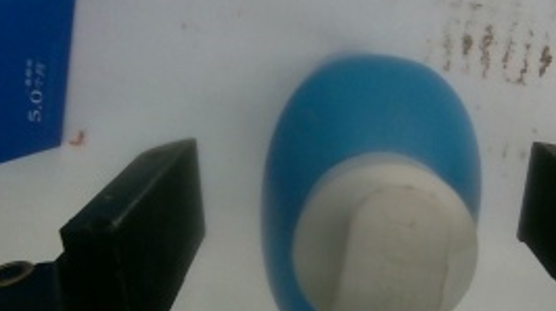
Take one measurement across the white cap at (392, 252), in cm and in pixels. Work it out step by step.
Physical span ≈ 3.0 cm
Edge pixels: (305, 209), (466, 289)
Span in pixels = √((466 - 305)² + (289 - 209)²) = 180 px
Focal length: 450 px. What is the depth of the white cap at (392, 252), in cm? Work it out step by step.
Distance = focal length · physical span / span in pixels = 450 · 3.0 / 180 = 7.5 cm
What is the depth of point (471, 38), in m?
0.252
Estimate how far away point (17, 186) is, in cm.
27.2
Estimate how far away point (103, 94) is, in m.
0.261
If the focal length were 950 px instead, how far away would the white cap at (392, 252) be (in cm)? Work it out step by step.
Distance = focal length · physical span / span in pixels = 950 · 3.0 / 180 = 15.8 cm
